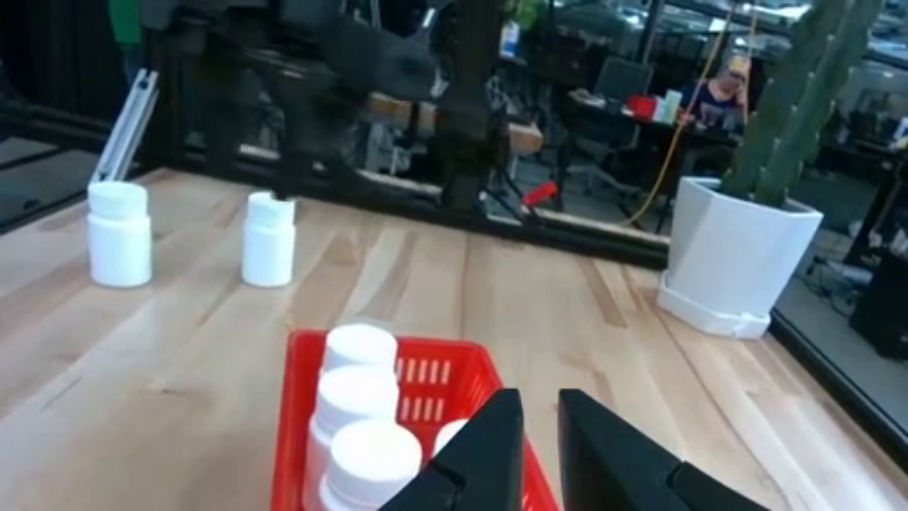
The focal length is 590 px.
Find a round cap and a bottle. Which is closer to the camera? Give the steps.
Round cap: pixel (374, 457), depth ≈ 22.7 cm
Bottle: pixel (117, 198), depth ≈ 41.5 cm
Depths: 22.7 < 41.5
Answer: round cap
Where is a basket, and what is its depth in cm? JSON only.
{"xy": [450, 380], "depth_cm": 35.9}
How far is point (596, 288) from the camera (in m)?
0.668
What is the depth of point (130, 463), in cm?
29.3
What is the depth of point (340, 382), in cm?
26.5
